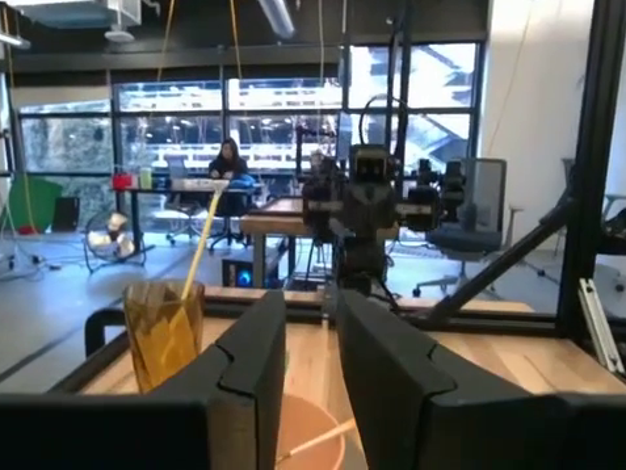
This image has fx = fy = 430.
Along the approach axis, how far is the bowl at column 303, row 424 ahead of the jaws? 0.212 m
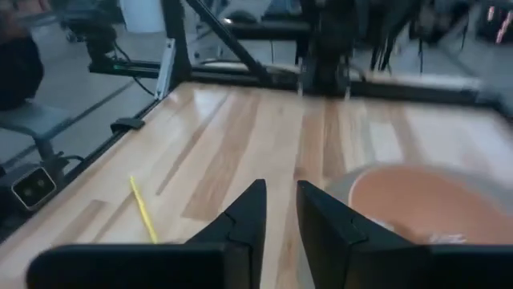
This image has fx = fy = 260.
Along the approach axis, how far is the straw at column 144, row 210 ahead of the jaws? 0.190 m
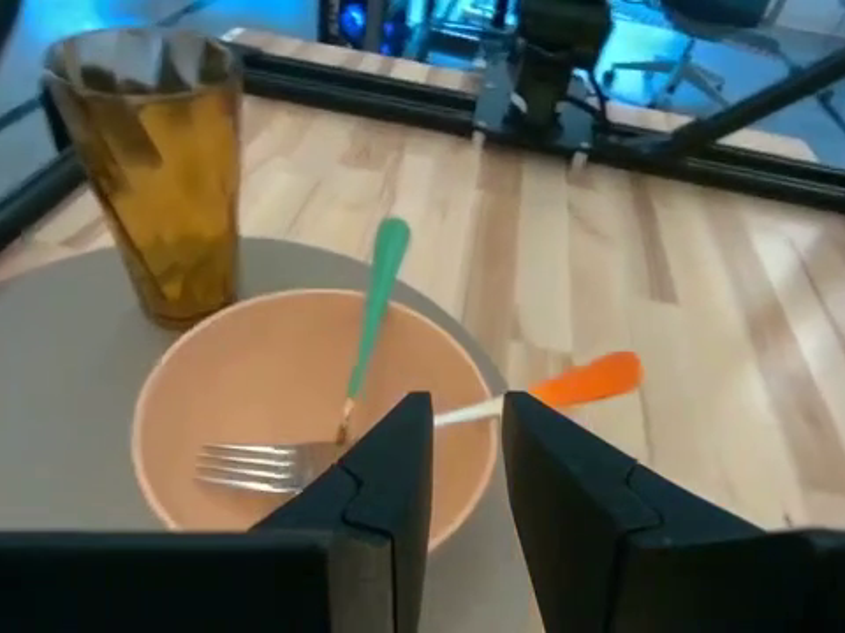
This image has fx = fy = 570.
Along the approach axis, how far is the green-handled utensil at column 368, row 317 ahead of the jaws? 0.175 m
